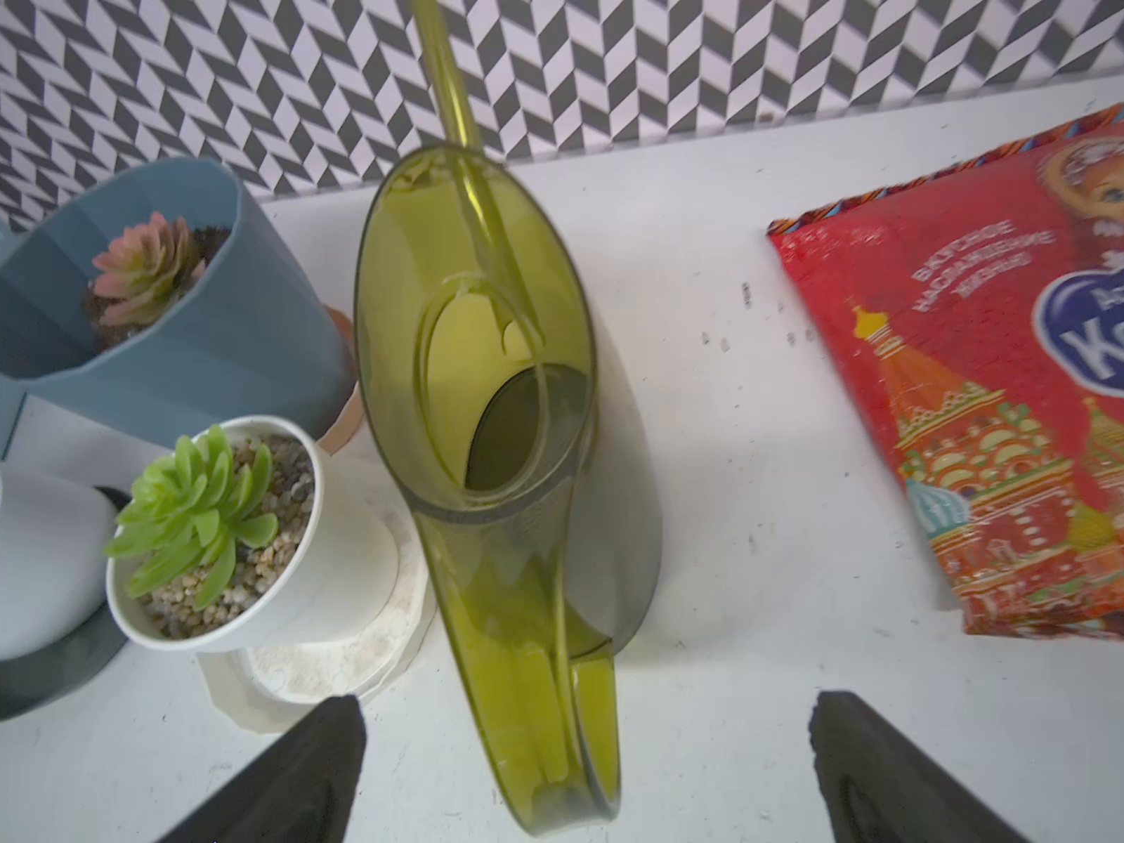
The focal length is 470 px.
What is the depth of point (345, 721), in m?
0.09
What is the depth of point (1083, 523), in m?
0.19
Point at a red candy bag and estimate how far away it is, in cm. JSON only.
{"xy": [999, 285], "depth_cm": 23.2}
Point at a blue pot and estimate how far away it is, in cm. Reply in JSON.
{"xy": [245, 349], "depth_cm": 22.9}
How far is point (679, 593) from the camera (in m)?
0.24
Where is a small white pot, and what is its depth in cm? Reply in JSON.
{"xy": [329, 592], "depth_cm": 19.5}
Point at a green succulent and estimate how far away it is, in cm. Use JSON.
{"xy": [189, 519], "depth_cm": 17.6}
